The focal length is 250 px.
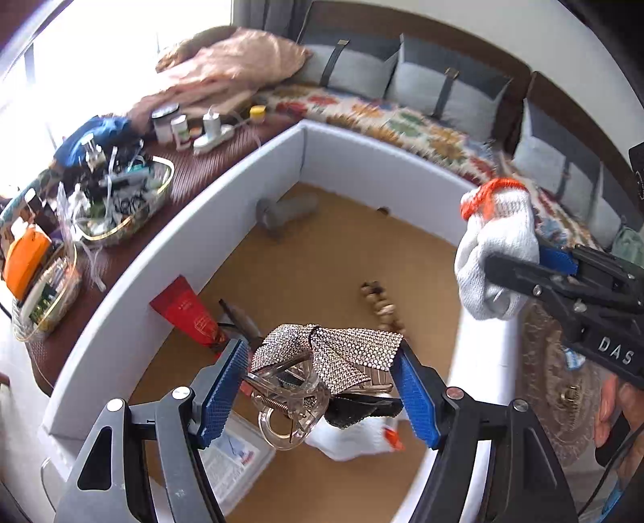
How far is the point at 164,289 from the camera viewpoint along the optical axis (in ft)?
0.646

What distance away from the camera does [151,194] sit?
0.380 metres

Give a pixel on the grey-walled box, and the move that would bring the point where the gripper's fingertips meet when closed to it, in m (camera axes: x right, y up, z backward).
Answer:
(169, 237), offset (-0.123, 0.070, -0.051)

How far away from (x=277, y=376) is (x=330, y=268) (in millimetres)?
199

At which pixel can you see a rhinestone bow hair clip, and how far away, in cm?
(322, 358), 10.2 cm

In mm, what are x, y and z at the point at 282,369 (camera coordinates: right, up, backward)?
(-15, -40, -105)

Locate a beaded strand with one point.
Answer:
[382,305]

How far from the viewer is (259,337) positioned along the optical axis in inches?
9.33

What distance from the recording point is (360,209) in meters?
0.354

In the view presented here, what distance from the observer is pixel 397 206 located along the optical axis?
33.8 cm

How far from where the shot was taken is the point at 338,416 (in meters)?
0.102

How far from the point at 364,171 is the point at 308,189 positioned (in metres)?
0.094

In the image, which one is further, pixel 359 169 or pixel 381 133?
pixel 381 133

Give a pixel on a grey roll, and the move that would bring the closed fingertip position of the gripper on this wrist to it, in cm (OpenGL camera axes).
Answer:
(285, 209), offset (-3.7, 12.5, -17.9)

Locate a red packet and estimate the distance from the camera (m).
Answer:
[185,309], 0.193 m

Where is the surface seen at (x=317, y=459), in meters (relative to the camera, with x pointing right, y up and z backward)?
(0.002, -0.163, -0.181)

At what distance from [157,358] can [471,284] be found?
0.931ft

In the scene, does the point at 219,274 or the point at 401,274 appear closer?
the point at 219,274

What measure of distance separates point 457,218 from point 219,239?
0.312 meters

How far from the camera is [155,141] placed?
0.575m

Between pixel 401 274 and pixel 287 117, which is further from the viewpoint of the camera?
pixel 287 117

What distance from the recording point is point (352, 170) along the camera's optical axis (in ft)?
1.074

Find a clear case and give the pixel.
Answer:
(233, 454)
